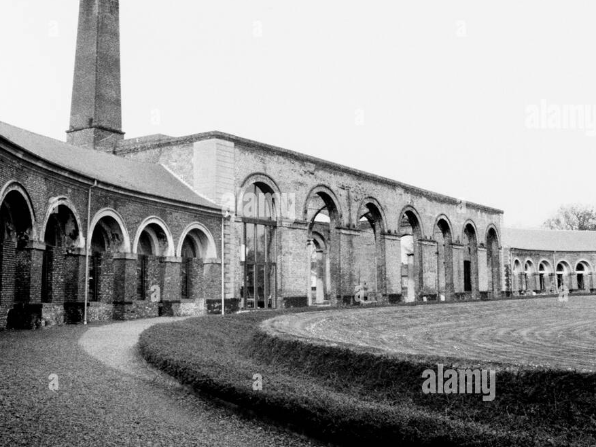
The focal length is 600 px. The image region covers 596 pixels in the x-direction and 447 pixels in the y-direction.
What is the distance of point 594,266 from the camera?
6046cm

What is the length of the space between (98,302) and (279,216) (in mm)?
10117

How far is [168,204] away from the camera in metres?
20.4

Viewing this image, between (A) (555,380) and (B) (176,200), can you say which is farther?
(B) (176,200)

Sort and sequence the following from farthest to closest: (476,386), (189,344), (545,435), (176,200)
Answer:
(176,200), (189,344), (476,386), (545,435)

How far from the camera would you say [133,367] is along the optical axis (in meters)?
9.04

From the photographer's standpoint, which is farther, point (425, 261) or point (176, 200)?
point (425, 261)

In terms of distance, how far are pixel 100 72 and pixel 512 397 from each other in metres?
27.0

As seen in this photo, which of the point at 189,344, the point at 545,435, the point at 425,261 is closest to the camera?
the point at 545,435

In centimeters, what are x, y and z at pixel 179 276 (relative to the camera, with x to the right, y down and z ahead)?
(-419, 186, 2092)

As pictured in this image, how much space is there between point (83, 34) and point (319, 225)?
694 inches

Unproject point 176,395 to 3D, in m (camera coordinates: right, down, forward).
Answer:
(-1.51, 2.13, 7.28)

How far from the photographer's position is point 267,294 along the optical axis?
25.3 metres

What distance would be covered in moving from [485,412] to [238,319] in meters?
12.1

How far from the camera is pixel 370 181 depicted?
3174cm

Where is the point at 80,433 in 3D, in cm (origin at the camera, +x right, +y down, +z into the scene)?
(-199, 192, 531)

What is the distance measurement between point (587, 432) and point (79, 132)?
1066 inches

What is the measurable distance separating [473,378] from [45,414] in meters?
4.29

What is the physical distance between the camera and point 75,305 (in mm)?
16687

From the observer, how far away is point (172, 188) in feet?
75.6

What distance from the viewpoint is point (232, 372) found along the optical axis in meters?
7.49

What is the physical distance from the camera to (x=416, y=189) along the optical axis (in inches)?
1407
